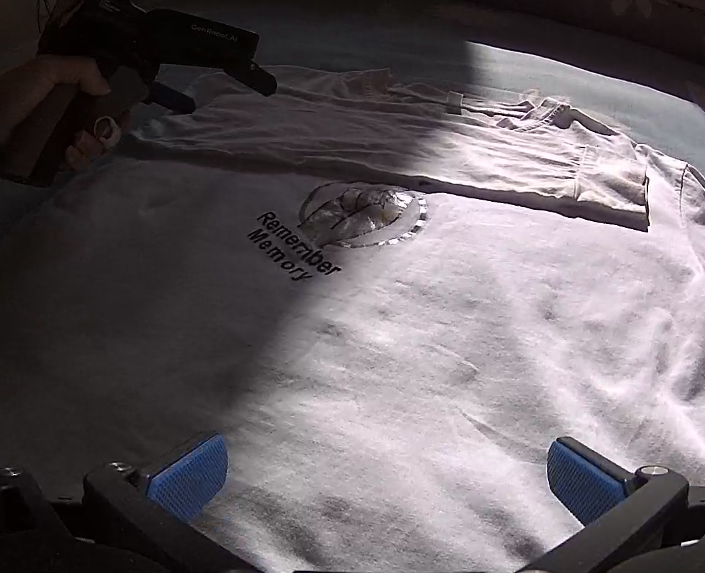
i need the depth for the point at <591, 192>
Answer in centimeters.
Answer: Approx. 31.0 cm.
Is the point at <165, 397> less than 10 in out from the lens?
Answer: Yes.
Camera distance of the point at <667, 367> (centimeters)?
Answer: Approx. 21.1 cm.
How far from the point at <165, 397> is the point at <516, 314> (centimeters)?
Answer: Approx. 17.3 cm.
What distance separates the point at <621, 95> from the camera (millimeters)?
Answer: Approx. 473 mm.
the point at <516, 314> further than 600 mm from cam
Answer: No.
